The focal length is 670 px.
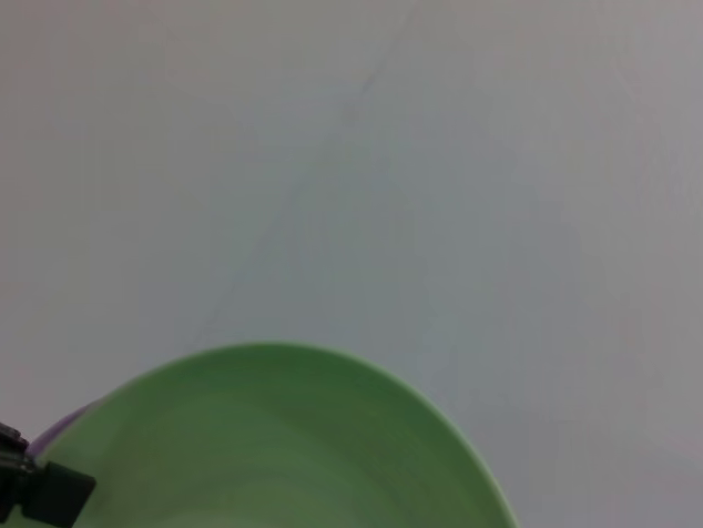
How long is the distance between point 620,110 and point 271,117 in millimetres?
295

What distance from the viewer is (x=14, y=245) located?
0.565 m

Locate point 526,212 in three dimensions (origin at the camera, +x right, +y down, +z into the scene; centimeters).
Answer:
(14.3, -4.2, 55.1)

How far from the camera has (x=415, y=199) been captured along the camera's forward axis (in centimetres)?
56.0

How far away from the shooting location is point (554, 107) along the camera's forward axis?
1.867 feet

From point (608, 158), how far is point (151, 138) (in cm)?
38.6

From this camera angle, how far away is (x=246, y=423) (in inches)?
12.85

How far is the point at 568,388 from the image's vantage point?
0.519 metres

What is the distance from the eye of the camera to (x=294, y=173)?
1.876ft

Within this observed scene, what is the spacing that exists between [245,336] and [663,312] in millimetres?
330

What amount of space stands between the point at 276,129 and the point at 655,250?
0.328m

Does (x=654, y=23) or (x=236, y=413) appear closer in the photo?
(x=236, y=413)

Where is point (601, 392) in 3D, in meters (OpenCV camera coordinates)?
(0.192, 0.098, 0.516)

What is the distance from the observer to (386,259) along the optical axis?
1.804ft

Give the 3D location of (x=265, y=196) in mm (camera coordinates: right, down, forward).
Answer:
(-73, -57, 568)

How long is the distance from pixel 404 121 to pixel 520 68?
0.110 m

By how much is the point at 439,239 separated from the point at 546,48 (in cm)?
19.3

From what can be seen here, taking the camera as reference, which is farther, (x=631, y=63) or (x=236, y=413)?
(x=631, y=63)

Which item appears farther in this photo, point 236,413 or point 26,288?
point 26,288

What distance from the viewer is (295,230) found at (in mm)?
560

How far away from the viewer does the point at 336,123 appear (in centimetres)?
57.9
